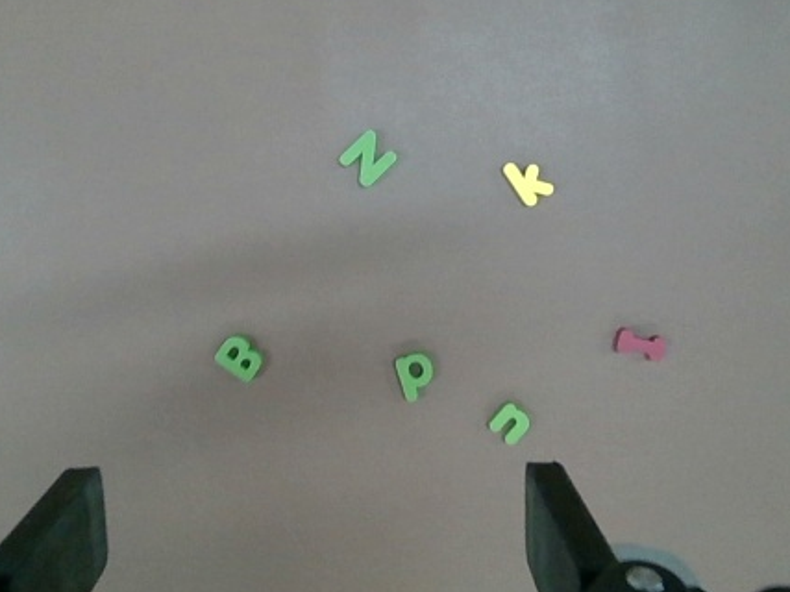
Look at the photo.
Question: Report fingertip-to-green letter at (237, 356) range.
Answer: Approximately 36.5 cm.

